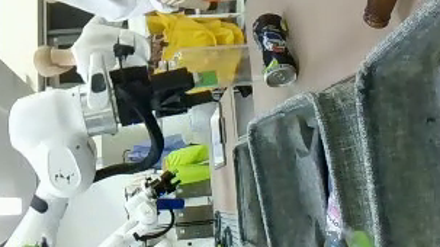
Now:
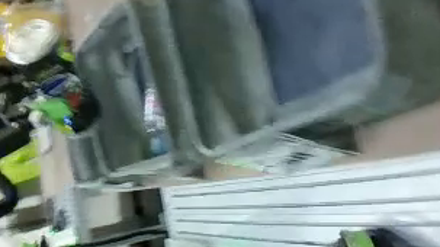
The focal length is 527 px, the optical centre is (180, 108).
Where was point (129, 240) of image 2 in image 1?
out of view
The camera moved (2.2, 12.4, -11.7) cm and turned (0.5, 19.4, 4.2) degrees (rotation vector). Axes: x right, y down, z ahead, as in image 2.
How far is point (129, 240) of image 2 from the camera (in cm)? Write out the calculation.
Match in image 1: out of view, so can't triangulate
Estimated depth ≈ 240.9 cm
